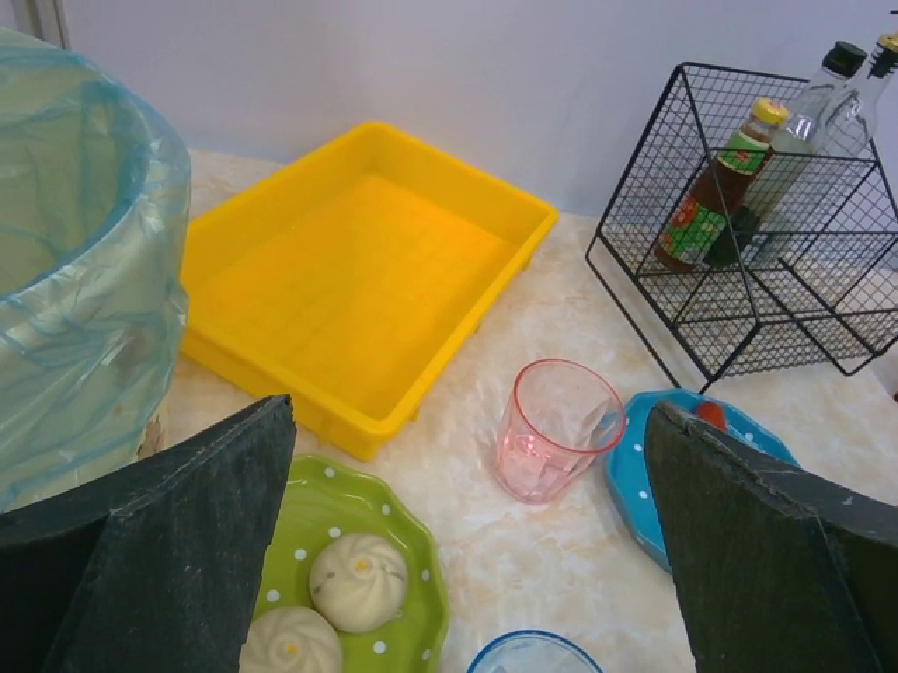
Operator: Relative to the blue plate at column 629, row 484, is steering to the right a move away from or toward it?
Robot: toward
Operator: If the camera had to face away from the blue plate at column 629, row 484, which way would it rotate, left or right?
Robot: left
